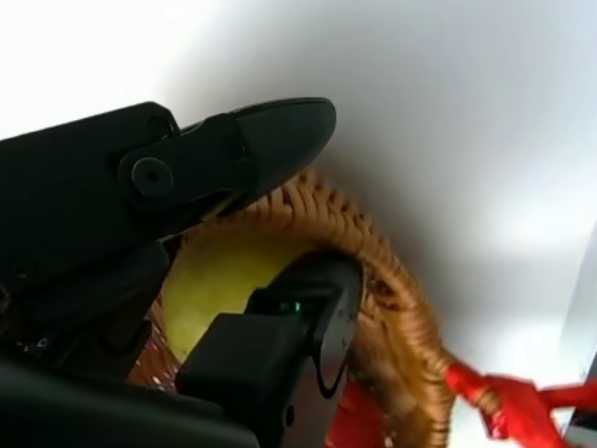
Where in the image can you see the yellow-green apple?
[221, 279]

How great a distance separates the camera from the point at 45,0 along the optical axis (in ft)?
0.76

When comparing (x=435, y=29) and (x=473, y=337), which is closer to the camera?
(x=435, y=29)

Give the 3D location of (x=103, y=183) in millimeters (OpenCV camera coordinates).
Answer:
(-29, -6, 83)

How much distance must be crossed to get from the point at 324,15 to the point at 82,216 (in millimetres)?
128

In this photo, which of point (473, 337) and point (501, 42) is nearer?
point (501, 42)

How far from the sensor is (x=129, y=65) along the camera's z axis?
0.23 metres

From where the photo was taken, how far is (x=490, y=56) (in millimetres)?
168

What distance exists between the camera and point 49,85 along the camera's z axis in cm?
25.8

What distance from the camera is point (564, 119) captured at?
0.17m

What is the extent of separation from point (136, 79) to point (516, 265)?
0.544 feet

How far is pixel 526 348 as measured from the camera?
8.94 inches

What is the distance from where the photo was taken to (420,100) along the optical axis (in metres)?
0.19

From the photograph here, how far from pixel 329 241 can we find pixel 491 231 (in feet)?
0.26

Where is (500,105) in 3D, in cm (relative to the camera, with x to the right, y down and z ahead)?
(6.0, -3.5, 17.5)

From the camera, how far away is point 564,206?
183 millimetres

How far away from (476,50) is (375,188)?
62mm
